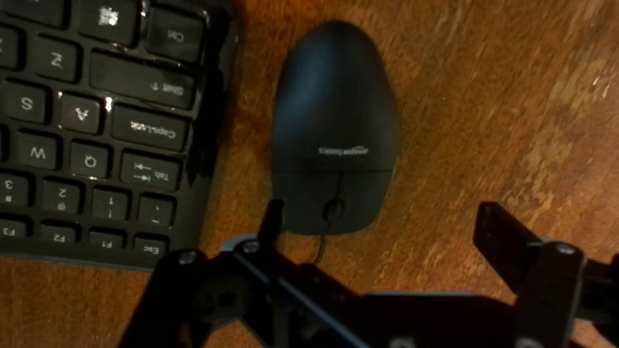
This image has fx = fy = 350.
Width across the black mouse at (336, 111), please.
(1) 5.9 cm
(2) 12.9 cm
(1) 5.9 cm
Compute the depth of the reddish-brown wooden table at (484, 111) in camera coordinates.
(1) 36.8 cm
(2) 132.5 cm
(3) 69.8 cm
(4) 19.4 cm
(4) 19.4 cm
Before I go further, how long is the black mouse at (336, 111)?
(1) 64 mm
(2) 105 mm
(2) 105 mm
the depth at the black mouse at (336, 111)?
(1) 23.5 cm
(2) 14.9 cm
(2) 14.9 cm
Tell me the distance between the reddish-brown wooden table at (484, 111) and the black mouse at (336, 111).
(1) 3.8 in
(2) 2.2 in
(1) 3.8 in
